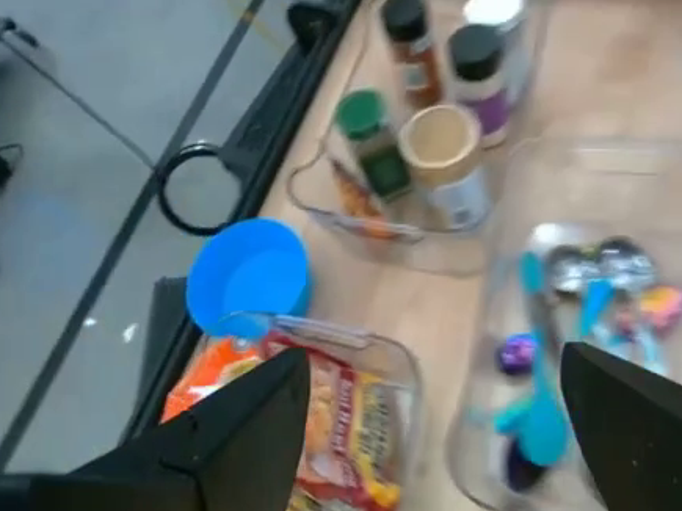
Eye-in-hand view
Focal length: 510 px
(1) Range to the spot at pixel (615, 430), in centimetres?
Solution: 8.0
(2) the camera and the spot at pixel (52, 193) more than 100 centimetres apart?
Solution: Yes.
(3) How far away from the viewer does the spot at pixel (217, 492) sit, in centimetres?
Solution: 6.4
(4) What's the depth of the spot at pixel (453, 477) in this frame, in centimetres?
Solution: 36.6
